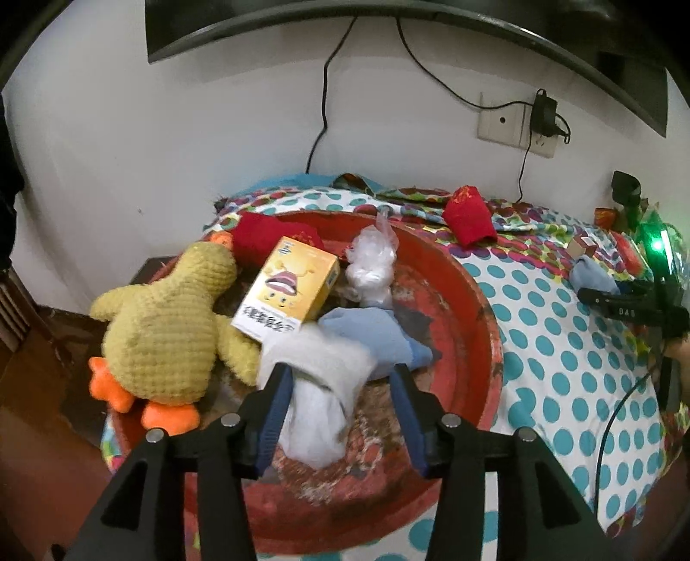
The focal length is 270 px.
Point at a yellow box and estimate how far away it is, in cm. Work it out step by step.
Position in the image: (298, 275)
Edges: (260, 342), (314, 247)
Span in the image = √((314 - 260)² + (342 - 247)²) = 109 px
True span ≈ 8.3 cm
Depth = focal length × true span / span in the image = 270 × 8.3 / 109 = 20.6 cm
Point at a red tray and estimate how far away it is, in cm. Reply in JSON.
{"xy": [300, 509], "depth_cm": 12.5}
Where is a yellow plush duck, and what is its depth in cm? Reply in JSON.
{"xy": [164, 339], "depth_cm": 14.3}
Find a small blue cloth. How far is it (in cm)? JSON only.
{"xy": [374, 328], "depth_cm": 18.1}
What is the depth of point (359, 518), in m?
0.119
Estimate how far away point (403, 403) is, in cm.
9.3
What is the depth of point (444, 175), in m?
0.402
